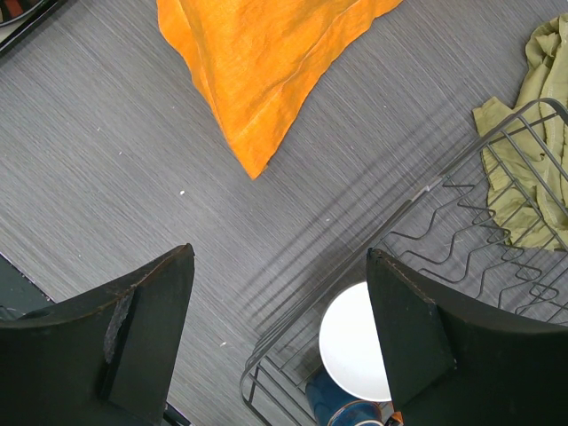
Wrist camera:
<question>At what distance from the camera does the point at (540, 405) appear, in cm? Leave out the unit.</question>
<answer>5.2</answer>
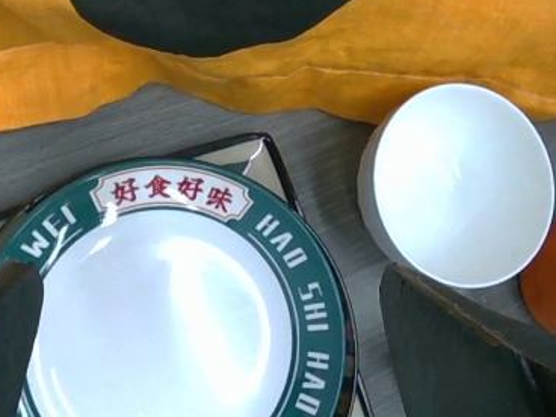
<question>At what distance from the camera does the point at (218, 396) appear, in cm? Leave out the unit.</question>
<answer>33.1</answer>
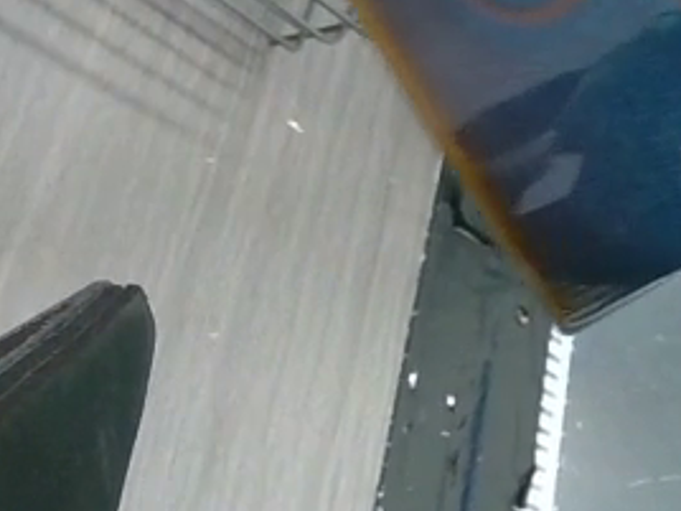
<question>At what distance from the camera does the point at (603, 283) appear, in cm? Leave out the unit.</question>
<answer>12.4</answer>
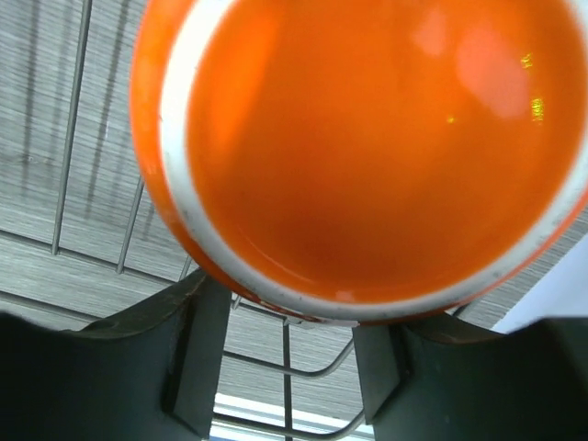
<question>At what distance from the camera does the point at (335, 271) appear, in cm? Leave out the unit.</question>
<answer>8.8</answer>
